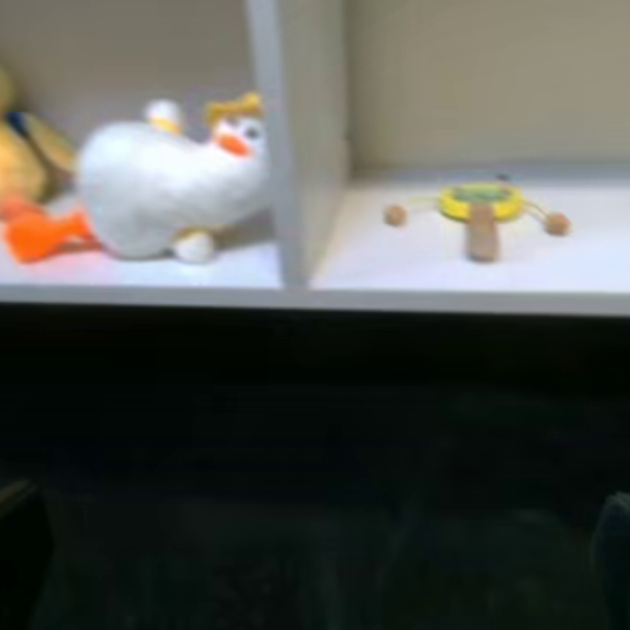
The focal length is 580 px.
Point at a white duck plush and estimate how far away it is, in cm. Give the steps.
Position in the image: (168, 186)
Opposite edges: (131, 124), (143, 258)
Size in the image = sqrt((143 - 131)^2 + (258 - 124)^2) = 135 px
Real size: about 7.5 cm
Depth = focal length * real size / size in the image = 580 * 7.5 / 135 = 32.2 cm
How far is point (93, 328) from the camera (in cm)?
44.9
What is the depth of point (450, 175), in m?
0.416
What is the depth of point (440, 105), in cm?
41.9
